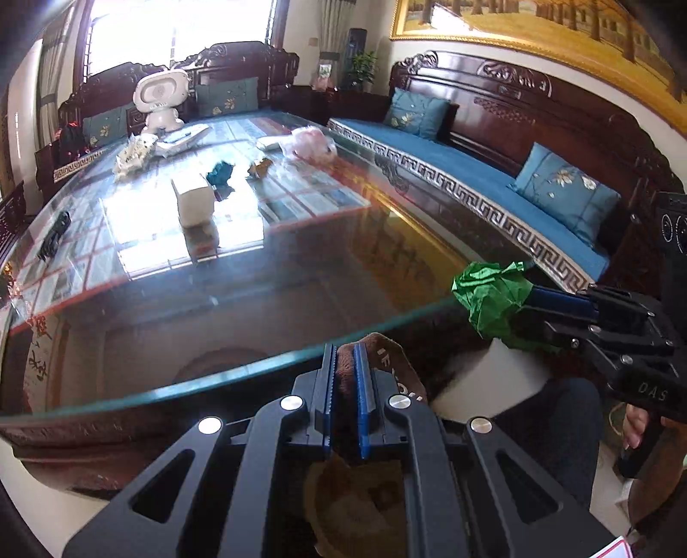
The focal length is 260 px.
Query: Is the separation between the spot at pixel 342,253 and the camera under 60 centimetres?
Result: yep
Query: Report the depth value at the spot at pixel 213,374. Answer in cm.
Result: 16.2
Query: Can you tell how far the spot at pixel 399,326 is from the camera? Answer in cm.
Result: 22.2
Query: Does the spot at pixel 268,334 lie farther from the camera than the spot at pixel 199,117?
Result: nope
